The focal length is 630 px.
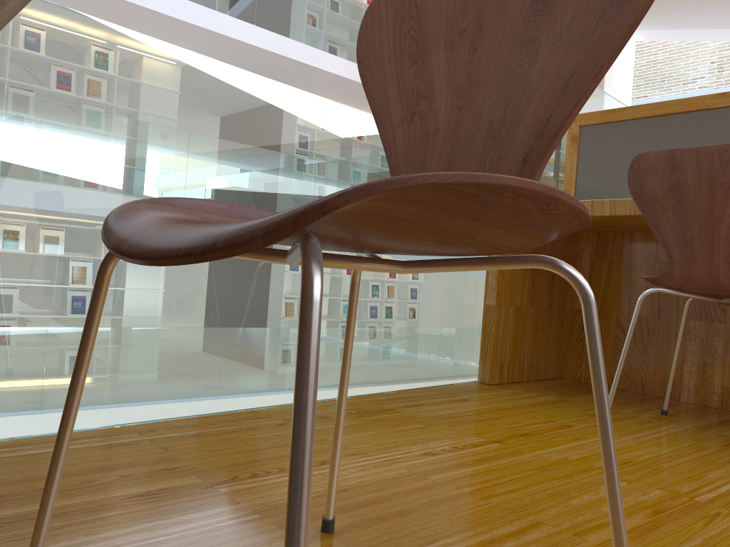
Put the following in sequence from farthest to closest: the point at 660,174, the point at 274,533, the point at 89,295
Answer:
the point at 660,174 > the point at 89,295 > the point at 274,533

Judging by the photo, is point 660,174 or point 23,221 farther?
point 660,174

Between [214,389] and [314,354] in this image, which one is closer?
[314,354]

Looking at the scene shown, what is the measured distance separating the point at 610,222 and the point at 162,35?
620 cm

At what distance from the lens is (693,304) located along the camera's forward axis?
6.77ft

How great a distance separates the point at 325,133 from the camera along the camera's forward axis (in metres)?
1.59

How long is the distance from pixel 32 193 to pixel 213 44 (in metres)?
6.47

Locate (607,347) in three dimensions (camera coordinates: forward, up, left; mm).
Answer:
(2270, -265, -869)

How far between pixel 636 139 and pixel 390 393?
1.31 m

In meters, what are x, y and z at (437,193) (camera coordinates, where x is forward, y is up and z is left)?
(0.36, 0.05, -0.04)

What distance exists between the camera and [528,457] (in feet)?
4.08

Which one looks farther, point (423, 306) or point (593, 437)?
point (423, 306)

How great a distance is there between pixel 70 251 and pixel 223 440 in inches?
17.7

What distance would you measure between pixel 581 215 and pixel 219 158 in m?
1.05

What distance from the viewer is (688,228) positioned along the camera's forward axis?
1.47 metres

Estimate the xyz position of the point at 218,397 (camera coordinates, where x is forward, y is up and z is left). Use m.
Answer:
(1.40, -0.28, 0.32)

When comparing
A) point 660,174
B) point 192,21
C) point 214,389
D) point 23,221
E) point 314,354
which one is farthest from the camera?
point 192,21

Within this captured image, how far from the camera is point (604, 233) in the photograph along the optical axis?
7.56 ft

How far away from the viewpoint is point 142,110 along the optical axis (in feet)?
4.05

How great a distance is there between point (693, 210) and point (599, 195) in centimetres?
94

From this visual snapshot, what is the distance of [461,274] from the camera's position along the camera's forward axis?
2.05m

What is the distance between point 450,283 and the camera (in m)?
2.01

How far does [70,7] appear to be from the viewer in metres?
6.26
